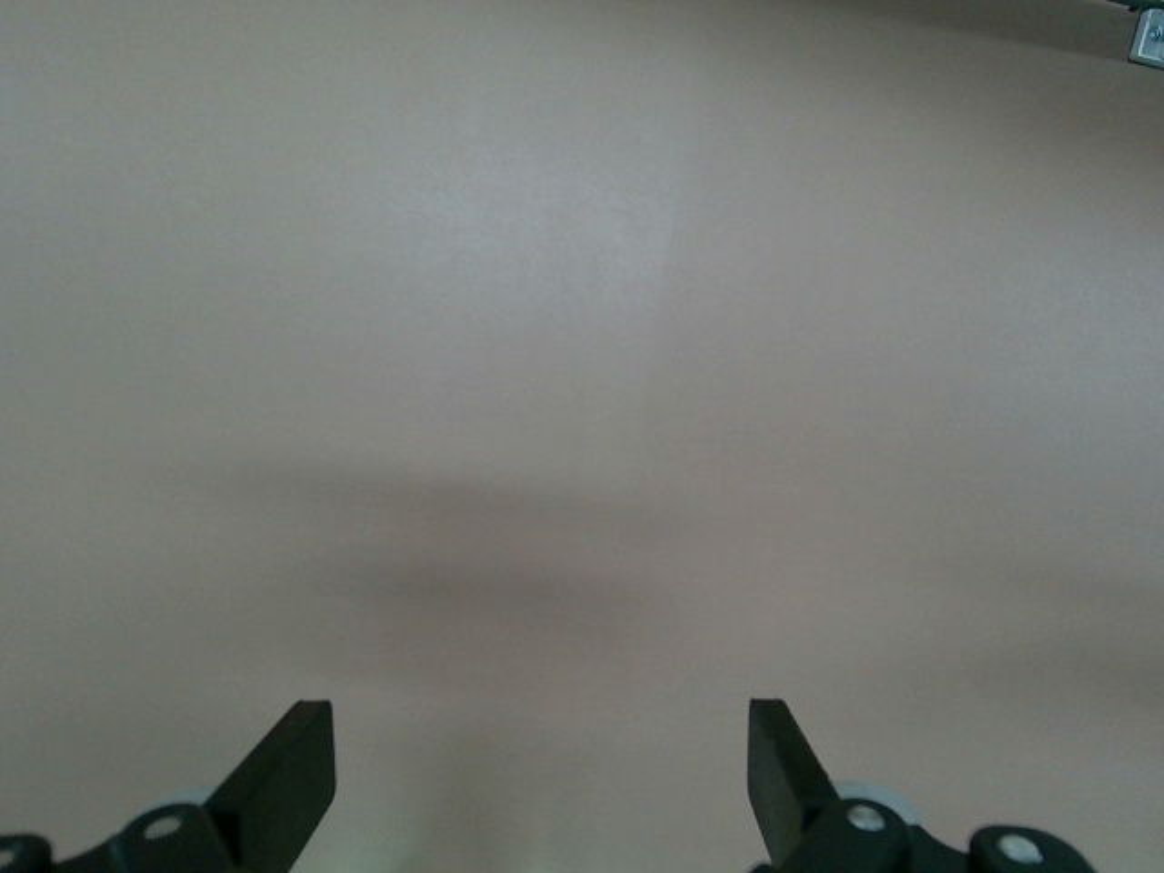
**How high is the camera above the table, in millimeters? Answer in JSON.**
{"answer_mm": 617}

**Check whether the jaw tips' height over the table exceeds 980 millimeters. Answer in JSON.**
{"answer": false}

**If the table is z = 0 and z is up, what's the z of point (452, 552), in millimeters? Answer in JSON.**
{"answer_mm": 0}

